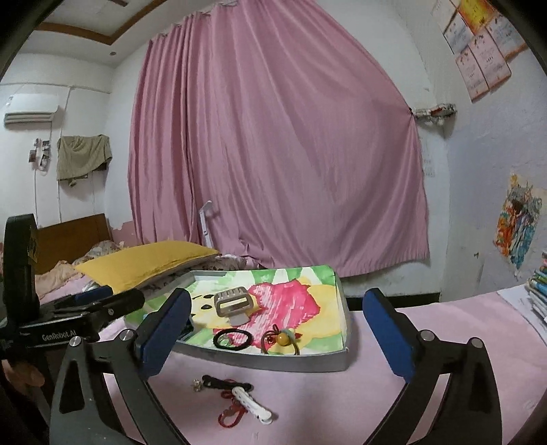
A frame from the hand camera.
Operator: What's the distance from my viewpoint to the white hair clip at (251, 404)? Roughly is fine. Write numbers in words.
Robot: One hundred sixty-one millimetres
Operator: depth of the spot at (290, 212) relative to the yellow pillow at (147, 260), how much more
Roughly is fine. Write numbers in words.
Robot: Six hundred seventy-five millimetres
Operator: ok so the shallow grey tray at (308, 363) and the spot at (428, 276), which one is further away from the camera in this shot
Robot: The spot at (428, 276)
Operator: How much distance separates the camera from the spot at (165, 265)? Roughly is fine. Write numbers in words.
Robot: Seven hundred eight millimetres
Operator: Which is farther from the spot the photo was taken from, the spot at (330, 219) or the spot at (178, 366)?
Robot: The spot at (330, 219)
